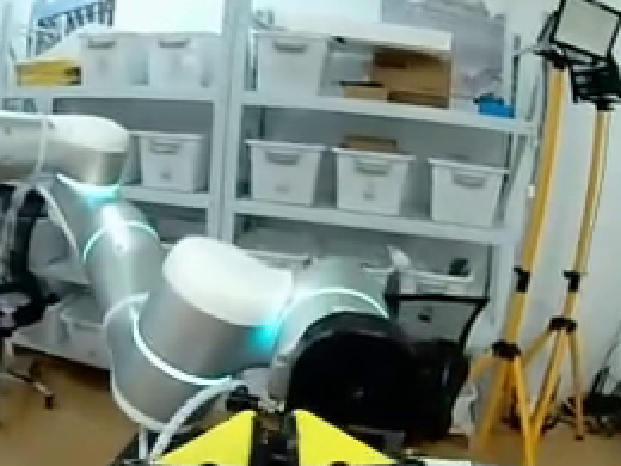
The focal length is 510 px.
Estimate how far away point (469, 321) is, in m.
1.462
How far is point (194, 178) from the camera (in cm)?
197.3
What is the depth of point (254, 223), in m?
2.336
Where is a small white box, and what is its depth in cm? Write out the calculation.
Location: (285, 166)
Edge pixels: (251, 169), (316, 175)
Span in the image = sqrt((316 - 251)^2 + (175 - 169)^2) = 65 px
Real span ≈ 24.2 cm
Distance from the camera = focal length * real span / span in the image = 510 * 24.2 / 65 = 189.9 cm
